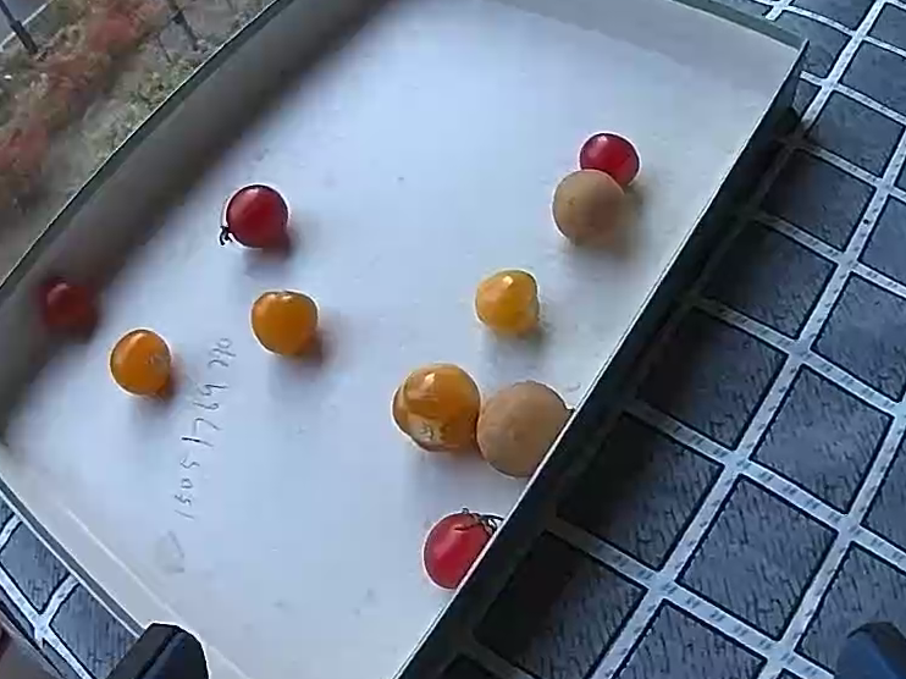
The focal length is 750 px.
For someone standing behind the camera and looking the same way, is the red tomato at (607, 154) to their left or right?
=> right
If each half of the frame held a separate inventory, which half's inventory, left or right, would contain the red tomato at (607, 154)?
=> right
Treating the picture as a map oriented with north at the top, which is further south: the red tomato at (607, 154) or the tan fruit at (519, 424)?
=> the tan fruit
